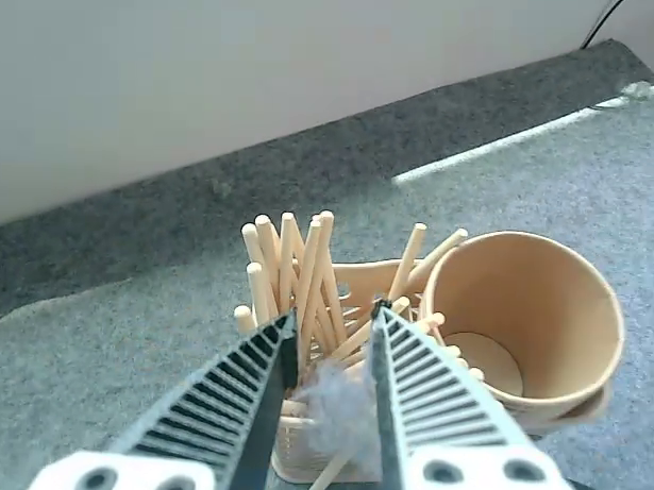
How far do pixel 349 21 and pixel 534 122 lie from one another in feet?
0.762

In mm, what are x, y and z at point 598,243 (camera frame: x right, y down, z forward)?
(240, -1, 429)

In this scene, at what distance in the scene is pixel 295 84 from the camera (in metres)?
0.454

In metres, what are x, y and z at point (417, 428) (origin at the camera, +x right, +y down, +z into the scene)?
(0.016, 0.033, 0.087)

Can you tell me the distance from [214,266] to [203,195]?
0.082 meters

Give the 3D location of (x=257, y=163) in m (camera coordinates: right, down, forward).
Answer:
(-0.069, -0.082, 0.481)

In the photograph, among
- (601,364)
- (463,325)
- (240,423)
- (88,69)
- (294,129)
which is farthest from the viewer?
(294,129)

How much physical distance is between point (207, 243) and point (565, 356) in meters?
0.306

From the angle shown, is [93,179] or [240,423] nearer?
[240,423]

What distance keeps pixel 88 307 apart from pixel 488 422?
37.6 cm

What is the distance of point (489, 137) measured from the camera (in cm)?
50.5

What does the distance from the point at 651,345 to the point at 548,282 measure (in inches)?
9.24

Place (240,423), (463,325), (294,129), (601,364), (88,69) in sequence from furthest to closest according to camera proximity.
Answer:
(294,129) > (88,69) > (463,325) > (601,364) > (240,423)

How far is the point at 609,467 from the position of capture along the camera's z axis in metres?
0.324

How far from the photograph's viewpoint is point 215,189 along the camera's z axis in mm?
460

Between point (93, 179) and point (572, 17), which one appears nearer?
point (93, 179)

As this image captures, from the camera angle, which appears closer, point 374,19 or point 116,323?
point 116,323

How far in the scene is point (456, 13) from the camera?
472mm

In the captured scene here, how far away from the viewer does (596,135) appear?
0.508 metres

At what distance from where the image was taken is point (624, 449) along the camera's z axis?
1.085 ft

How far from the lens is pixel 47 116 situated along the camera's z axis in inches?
14.62

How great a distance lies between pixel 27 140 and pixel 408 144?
0.344 metres

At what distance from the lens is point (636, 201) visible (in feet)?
1.501
